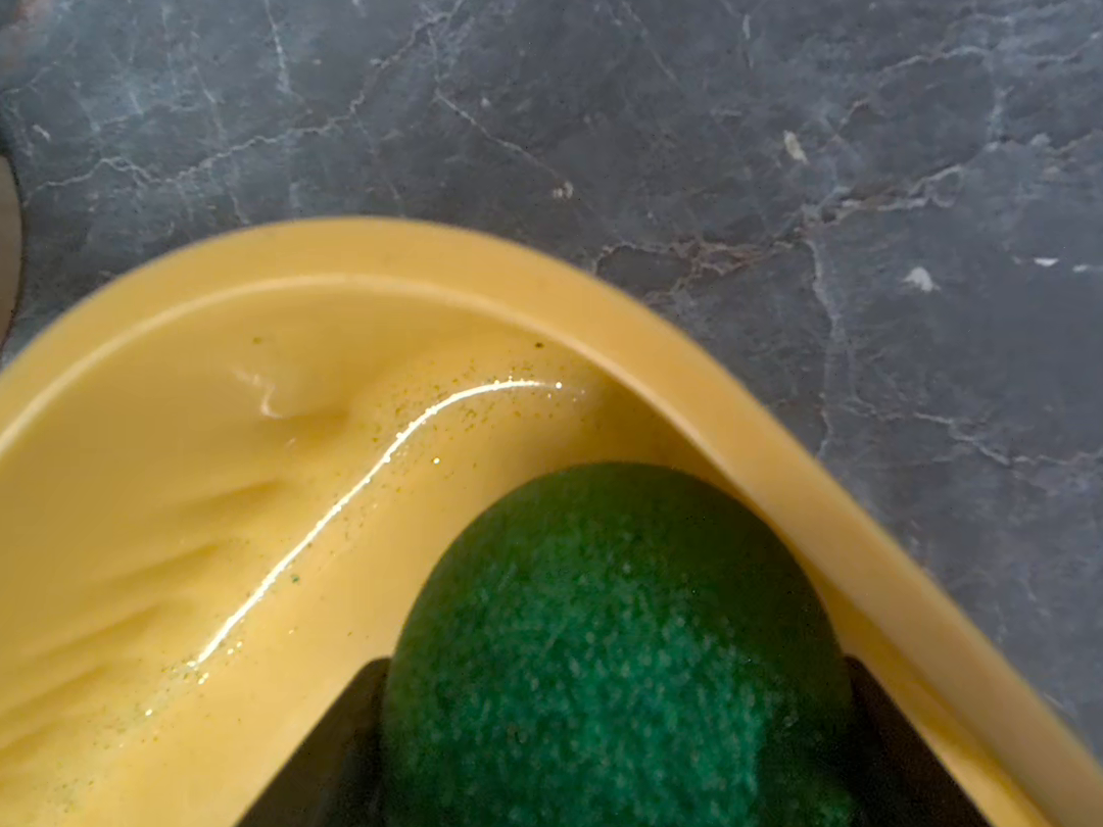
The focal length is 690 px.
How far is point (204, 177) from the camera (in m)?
0.133
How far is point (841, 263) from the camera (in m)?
0.119
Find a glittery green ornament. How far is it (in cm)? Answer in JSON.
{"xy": [617, 717], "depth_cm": 6.5}
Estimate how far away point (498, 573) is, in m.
0.074
